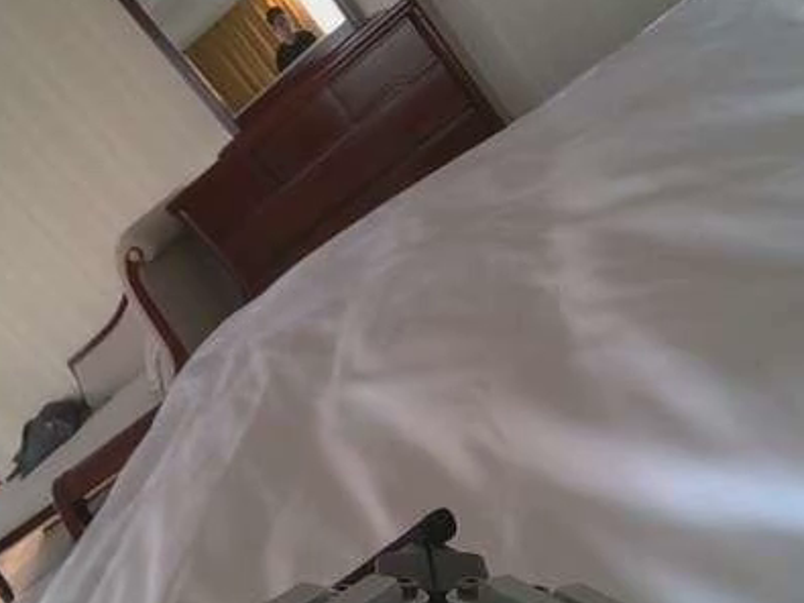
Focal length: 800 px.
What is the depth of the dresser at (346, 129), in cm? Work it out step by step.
True span ≈ 114.5 cm
Edge pixels: (195, 232), (455, 56)
Span in pixels = sqrt((455 - 195)^2 + (232 - 56)^2) = 314 px
Distance from the camera = focal length * true span / span in pixels = 800 * 114.5 / 314 = 291.7 cm
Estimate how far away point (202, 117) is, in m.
3.255
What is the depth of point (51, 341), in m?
3.852
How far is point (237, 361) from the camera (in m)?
1.192
